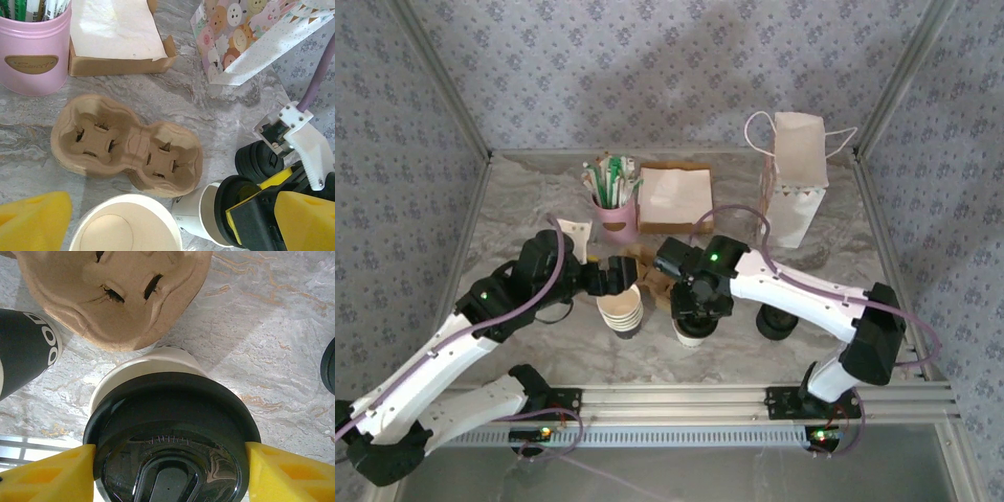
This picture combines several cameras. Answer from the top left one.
Checking alignment with the brown pulp cup carrier at (x=128, y=144): does the arm go left or right? Use a full sentence.
To center on the brown pulp cup carrier at (x=128, y=144), the arm must translate left.
Checking alignment with the lid at (x=224, y=201): does the arm go left or right? Use a full sentence.
To center on the lid at (x=224, y=201), the arm must translate right.
In the approach direction, what's the distance between the fingertips and the lid at (x=224, y=201) in centimetres? No need to be exact. Use a full sentence.
Projected onto the approach axis, the distance from the fingertips to the lid at (x=224, y=201) comes to 12 cm.
What forward advance puts the fingertips level with the brown pulp cup carrier at (x=128, y=144) in centimetres? No need to be exact. Use a full sentence.
Projected onto the approach axis, the distance from the fingertips to the brown pulp cup carrier at (x=128, y=144) comes to 18 cm.
